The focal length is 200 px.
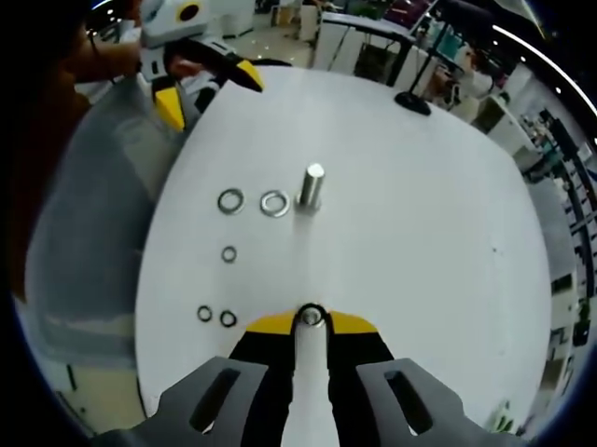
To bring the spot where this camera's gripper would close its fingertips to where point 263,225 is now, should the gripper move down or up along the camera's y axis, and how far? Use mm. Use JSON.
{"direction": "up", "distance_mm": 63}

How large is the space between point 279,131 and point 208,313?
27.5 cm

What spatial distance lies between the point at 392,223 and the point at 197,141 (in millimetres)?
322

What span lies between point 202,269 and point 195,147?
0.20 metres

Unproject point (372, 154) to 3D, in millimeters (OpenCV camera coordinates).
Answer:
(107, -119, 294)

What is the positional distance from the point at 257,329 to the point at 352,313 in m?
0.14

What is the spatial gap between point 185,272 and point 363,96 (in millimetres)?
486

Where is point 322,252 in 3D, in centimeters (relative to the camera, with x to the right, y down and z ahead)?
(1.7, 2.9, 21.9)

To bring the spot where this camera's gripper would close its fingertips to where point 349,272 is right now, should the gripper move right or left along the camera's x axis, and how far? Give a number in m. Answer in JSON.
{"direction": "right", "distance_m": 0.044}

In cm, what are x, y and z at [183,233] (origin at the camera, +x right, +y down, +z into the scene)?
(-14.9, 0.8, 20.6)

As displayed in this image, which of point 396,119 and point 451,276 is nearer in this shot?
point 451,276

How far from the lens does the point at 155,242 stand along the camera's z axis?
0.20 metres

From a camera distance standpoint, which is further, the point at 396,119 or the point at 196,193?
the point at 396,119

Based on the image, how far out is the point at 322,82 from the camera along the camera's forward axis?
38.1 centimetres

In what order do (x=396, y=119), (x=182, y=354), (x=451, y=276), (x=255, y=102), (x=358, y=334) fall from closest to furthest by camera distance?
(x=358, y=334) < (x=182, y=354) < (x=451, y=276) < (x=255, y=102) < (x=396, y=119)

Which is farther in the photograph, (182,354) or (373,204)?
(373,204)

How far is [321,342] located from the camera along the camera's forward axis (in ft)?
0.59

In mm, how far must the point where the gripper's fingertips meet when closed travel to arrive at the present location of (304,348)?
81

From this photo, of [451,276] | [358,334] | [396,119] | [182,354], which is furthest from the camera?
[396,119]

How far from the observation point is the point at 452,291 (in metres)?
0.22

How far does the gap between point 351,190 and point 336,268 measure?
10.8 centimetres

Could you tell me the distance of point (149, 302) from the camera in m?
0.17

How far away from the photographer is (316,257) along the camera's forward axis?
0.710 ft

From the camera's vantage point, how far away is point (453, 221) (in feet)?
0.88

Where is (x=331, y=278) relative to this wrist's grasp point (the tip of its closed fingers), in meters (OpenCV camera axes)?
(0.023, -0.005, 0.083)

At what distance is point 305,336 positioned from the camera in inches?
7.12

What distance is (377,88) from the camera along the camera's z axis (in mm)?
415
